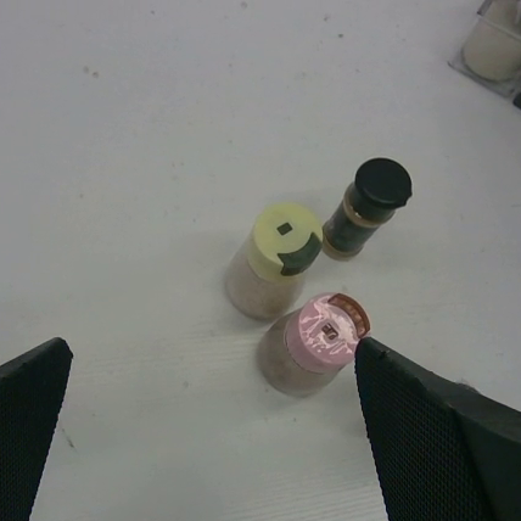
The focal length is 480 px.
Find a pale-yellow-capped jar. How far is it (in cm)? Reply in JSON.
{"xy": [264, 276], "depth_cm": 32.6}
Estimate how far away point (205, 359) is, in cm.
38.6
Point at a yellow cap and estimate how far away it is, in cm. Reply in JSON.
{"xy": [286, 240], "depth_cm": 30.9}
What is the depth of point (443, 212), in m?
0.451
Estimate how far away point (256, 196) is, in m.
0.435
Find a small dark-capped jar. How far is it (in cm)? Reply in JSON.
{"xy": [380, 189], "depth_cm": 33.0}
